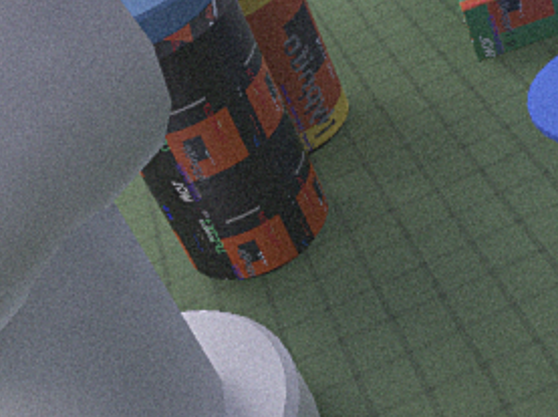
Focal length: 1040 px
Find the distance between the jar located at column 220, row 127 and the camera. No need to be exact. 468 millimetres
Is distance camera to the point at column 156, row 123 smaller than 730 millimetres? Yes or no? yes
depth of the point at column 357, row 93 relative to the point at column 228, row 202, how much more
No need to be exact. 136 millimetres
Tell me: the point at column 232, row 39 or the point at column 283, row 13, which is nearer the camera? the point at column 232, row 39
